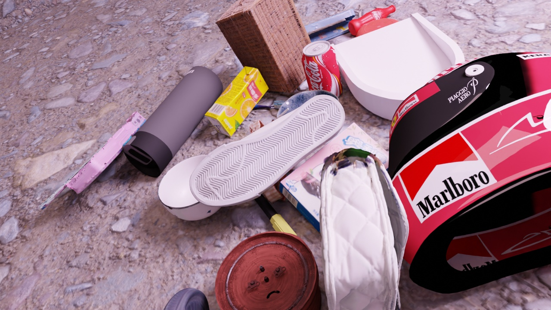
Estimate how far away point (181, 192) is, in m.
0.600
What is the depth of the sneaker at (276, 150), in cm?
57.8
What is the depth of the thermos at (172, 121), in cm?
78.7
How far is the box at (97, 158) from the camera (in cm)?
76.9
